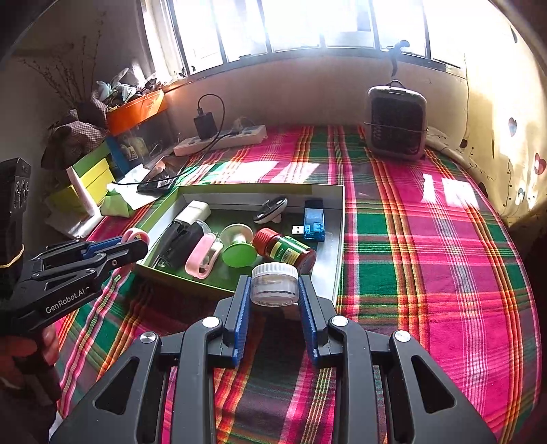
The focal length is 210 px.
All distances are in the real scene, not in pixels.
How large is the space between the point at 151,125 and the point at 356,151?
2.008ft

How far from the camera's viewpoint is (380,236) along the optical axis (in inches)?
8.27

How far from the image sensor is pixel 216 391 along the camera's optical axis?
125 mm

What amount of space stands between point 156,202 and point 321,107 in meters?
0.457

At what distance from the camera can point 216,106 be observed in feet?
1.794

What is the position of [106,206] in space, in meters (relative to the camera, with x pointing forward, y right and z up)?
(0.320, -0.327, 0.045)

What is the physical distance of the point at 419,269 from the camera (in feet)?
0.556

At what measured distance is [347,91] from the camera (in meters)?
0.421

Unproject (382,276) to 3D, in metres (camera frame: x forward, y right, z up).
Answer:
(0.175, 0.104, -0.044)

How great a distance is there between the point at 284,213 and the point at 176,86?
0.629m

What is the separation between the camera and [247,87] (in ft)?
1.607

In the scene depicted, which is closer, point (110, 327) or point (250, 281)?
point (250, 281)

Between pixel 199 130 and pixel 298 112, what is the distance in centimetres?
27.1

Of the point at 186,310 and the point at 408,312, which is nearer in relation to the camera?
the point at 408,312

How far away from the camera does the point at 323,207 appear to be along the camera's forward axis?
25.0 cm

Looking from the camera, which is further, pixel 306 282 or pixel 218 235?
pixel 218 235

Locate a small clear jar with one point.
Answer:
(274, 285)

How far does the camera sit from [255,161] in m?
0.389

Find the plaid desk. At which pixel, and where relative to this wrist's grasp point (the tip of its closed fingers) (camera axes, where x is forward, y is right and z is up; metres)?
(427,273), offset (0.035, 0.154, -0.008)
